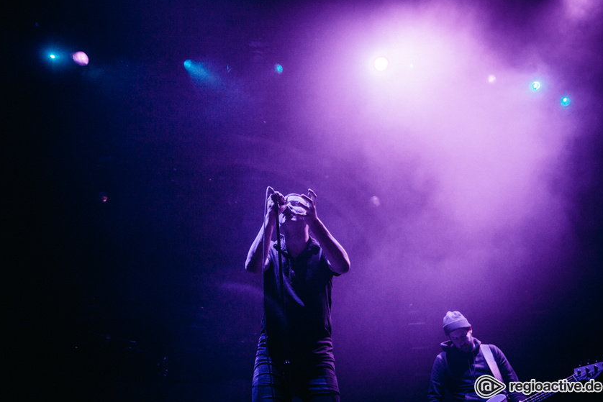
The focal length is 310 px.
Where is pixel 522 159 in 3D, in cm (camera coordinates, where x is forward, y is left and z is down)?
(517, -374, -71)

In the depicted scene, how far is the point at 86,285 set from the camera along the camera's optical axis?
4.34 m

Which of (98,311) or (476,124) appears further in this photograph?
(476,124)

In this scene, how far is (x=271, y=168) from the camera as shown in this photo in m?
5.01

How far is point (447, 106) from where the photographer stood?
4.94m

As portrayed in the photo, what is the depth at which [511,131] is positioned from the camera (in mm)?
5130

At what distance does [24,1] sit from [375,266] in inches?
241

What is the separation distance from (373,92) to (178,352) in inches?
188

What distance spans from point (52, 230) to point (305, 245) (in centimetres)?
415

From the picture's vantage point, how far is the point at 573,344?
4.78m

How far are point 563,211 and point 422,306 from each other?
2.88 metres

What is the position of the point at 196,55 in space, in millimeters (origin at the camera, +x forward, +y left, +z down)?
(4510, 1560, -2151)

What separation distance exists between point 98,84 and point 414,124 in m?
4.91

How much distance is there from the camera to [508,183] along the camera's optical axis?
5.22 m

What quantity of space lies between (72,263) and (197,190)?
2.01 metres

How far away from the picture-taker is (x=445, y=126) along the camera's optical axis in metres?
5.04

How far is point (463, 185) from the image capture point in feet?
17.2

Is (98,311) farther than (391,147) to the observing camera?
No

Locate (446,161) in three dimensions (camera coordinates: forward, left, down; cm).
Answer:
(517, -246, -67)

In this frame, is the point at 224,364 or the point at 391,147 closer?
the point at 224,364

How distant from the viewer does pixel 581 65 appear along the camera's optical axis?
489 cm
